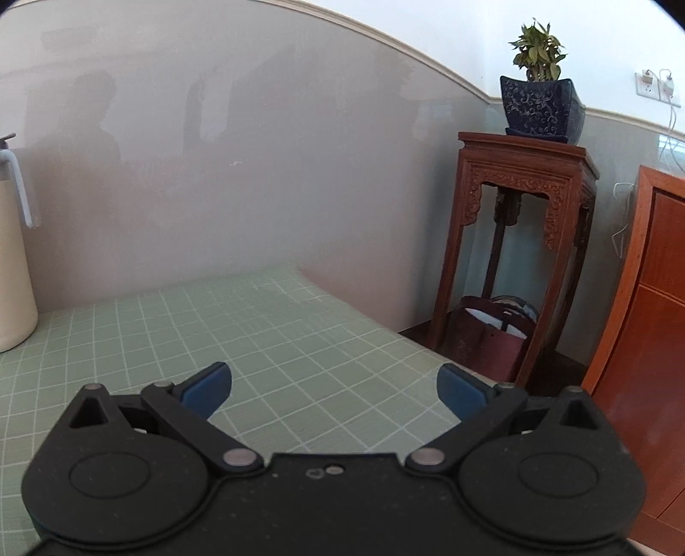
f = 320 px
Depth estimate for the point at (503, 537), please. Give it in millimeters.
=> 34
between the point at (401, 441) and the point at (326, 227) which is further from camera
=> point at (326, 227)
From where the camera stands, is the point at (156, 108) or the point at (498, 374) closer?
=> point at (156, 108)
